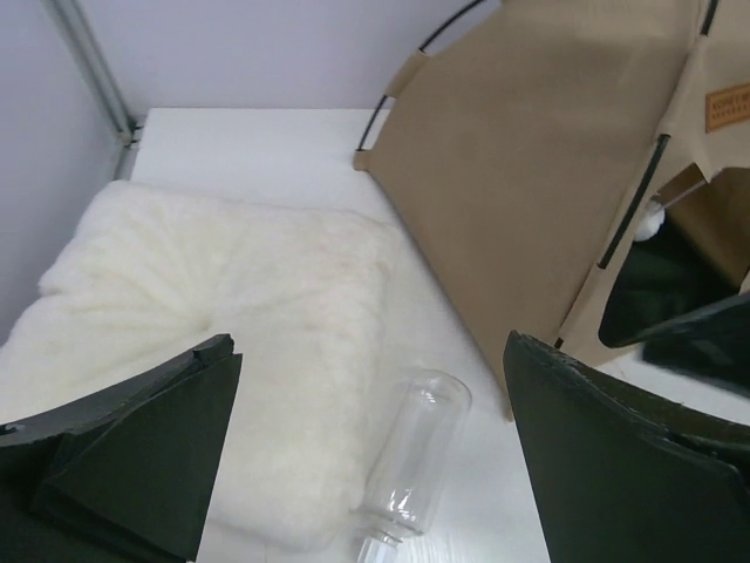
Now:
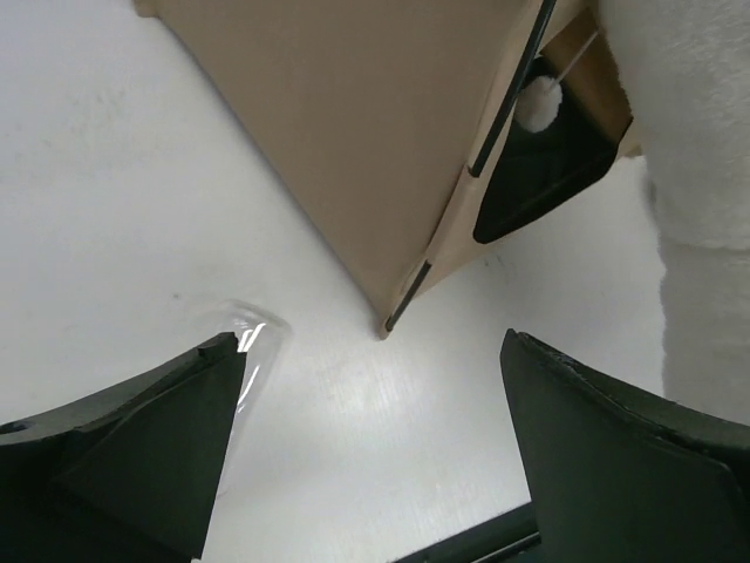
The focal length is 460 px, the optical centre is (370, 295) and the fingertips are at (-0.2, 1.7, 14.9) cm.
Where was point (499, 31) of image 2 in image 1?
[625, 164]
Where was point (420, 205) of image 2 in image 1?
[556, 296]
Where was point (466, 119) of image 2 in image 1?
[597, 227]
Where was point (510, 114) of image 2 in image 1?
[631, 223]
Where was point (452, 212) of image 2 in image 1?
[583, 298]
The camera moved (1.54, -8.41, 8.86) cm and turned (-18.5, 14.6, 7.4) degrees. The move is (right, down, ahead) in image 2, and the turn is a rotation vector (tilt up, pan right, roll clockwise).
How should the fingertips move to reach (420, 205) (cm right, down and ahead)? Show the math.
Same point in image 1: (556, 296)
Lens distortion: small
Corrected for the turn = (556, 296) rotated by (18.5, -14.6, -7.4) degrees = (425, 130)
Parallax in y = 130 - 205 = -75 px
Pixels from centre = 130 - 295 = -165 px
Depth = (focal length * move down - pixels from centre * move ahead) / parallax = (460 * (-8.41) - (-165) * 8.86) / (-75) = (-3868.6 - (-1461.9)) / (-75) = -2406.7 / (-75) = 32.1 cm
Right of the camera = (x - centre x) * depth / focal length = (420 - 370) * 32.1 / 460 = 3.5 cm
Down from the camera = (y - centre y) * depth / focal length = (205 - 295) * 32.1 / 460 = -6.3 cm
From the fingertips = (right, down, depth) - fingertips = (3.5, -6.3, 32.1) - (-0.2, 1.7, 14.9) = (3.7, -8.0, 17.2) cm
Between the fingers? no
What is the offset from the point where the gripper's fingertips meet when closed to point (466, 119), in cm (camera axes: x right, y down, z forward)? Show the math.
Same point in image 1: (597, 227)
Lens distortion: small
Corrected for the turn = (597, 227) rotated by (18.5, -14.6, -7.4) degrees = (461, 52)
Parallax in y = 52 - 119 = -67 px
Pixels from centre = 52 - 295 = -243 px
Depth = (focal length * move down - pixels from centre * move ahead) / parallax = (460 * (-8.41) - (-243) * 8.86) / (-67) = (-3868.6 - (-2152.98)) / (-67) = -1715.62 / (-67) = 25.6 cm
Right of the camera: about 5.5 cm
Down from the camera: about -10.0 cm
From the fingertips = (right, down, depth) - fingertips = (5.5, -10.0, 25.6) - (-0.2, 1.7, 14.9) = (5.7, -11.7, 10.7) cm
Between the fingers? no
